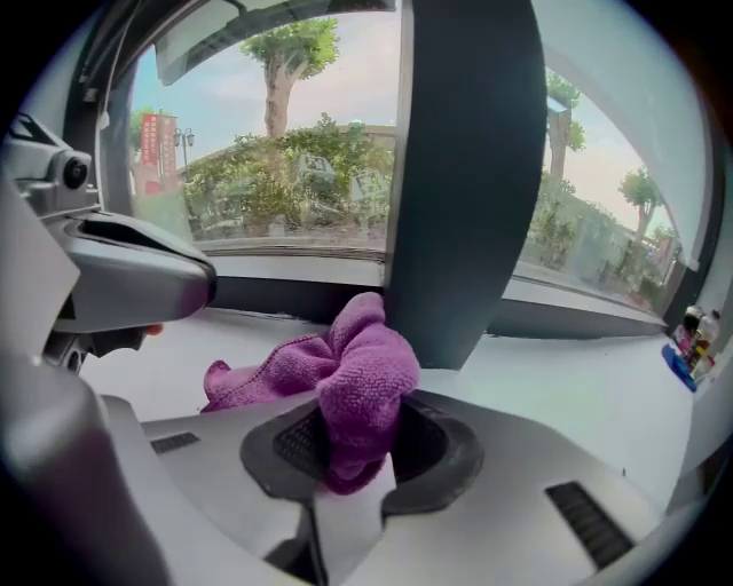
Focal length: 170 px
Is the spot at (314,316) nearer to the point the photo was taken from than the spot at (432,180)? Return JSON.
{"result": false}
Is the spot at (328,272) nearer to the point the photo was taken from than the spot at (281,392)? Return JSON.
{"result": false}
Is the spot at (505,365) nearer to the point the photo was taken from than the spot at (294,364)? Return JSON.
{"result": false}
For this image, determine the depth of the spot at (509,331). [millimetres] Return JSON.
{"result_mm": 161}
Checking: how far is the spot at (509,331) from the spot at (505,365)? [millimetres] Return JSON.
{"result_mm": 45}
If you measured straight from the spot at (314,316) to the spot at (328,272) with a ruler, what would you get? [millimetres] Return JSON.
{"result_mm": 47}
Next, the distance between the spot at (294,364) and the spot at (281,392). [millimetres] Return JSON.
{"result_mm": 22}
